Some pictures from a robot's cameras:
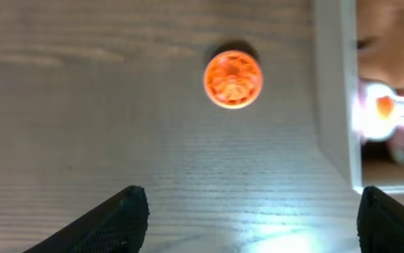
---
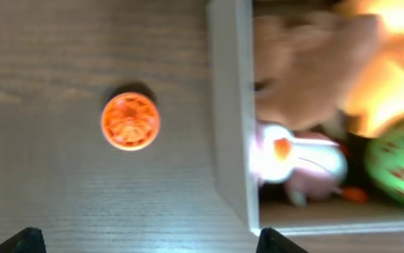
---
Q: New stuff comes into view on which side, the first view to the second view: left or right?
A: right
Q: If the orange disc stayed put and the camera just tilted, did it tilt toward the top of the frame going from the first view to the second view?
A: yes
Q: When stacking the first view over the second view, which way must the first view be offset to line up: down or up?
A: down
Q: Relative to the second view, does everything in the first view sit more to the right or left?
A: right
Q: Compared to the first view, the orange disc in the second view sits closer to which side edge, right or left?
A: left
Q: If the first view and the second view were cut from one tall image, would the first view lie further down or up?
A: down
